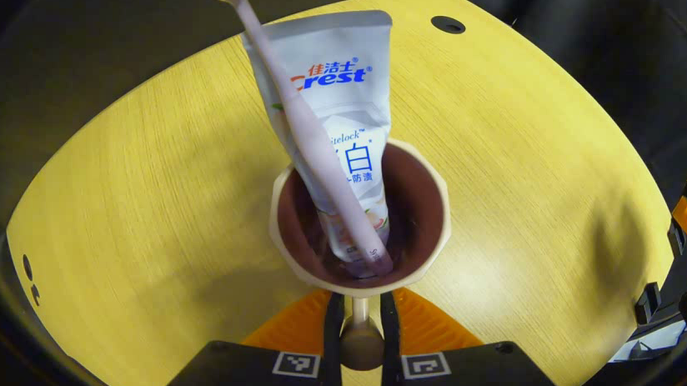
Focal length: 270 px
how far away is the surface at (363, 353) from the wooden desktop at (166, 195) Answer: 22.6 cm.
Need depth of the wooden desktop at (166, 195) from the camera. Answer: 21.7 cm.
I want to know how far the toothpaste tube at (337, 87) is from the camera. Answer: 8.4 cm.
Less than 20 cm between the lens and the pink toothbrush at (299, 120)? Answer yes or no. Answer: Yes.
What depth does the camera see the surface at (363, 353) at? Answer: 10.2 cm.
So which is further, the surface at (403, 199) or the surface at (333, 97)? Answer: The surface at (403, 199).
